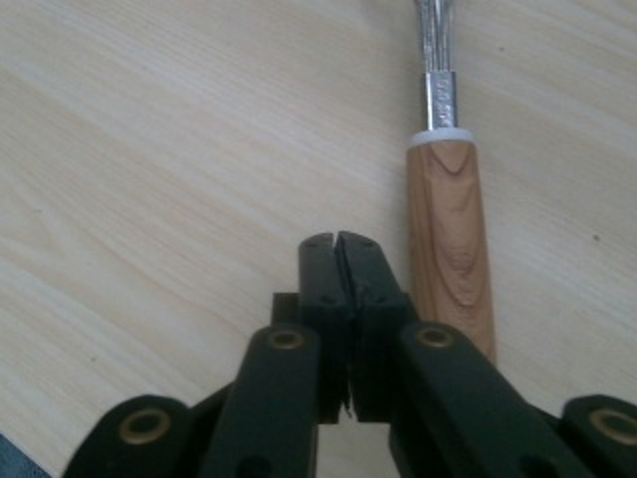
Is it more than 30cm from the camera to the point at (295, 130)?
No.
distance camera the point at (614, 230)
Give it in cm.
15.1cm.
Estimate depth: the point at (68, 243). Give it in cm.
Looks like 16.0cm.
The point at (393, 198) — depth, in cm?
Maybe 15.7cm.
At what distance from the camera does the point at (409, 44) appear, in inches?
I'd say 6.6in.
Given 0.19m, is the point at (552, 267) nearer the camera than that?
Yes.
